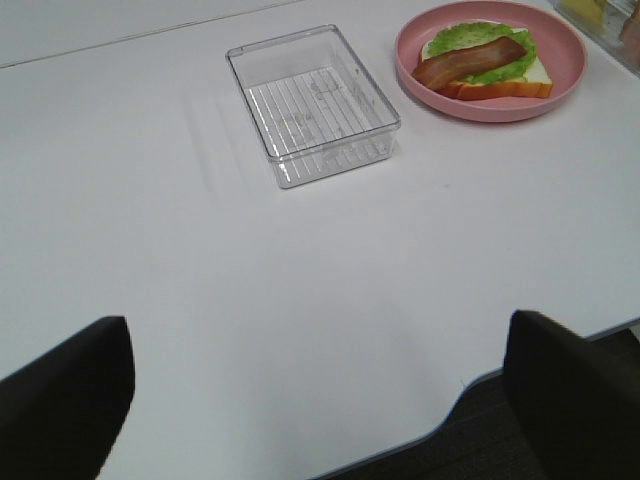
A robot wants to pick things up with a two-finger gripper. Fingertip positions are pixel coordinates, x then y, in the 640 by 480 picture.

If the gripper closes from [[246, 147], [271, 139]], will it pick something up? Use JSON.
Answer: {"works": true}

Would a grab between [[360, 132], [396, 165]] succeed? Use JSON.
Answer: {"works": true}

